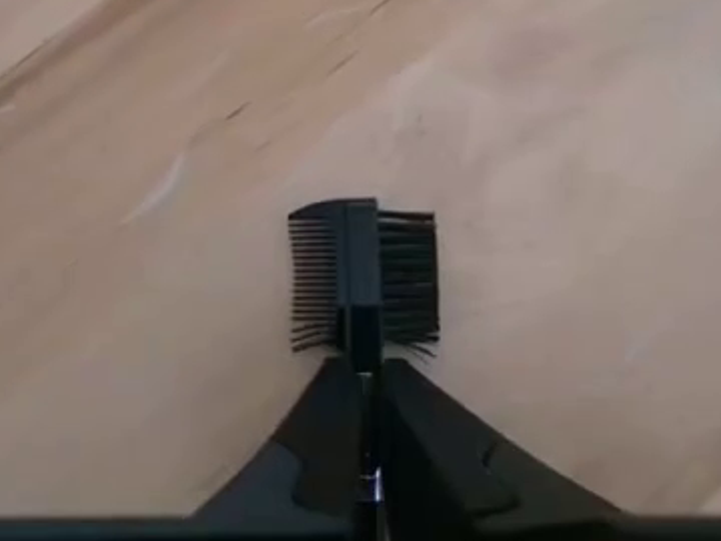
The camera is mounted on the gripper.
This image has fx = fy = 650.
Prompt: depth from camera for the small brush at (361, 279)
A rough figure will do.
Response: Estimated at 11 centimetres.

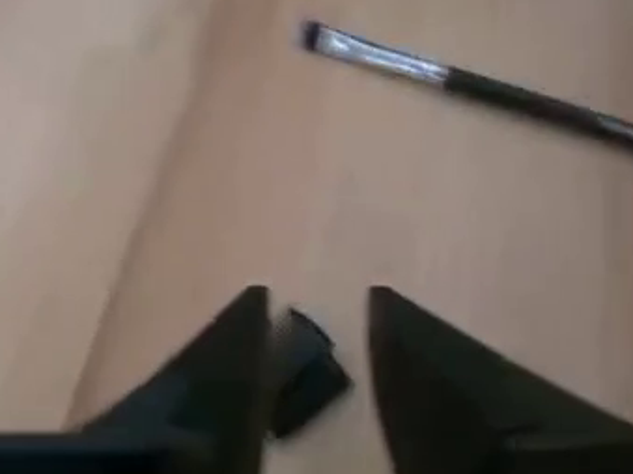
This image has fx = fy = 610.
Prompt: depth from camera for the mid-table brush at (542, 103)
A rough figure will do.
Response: Estimated at 18 centimetres.

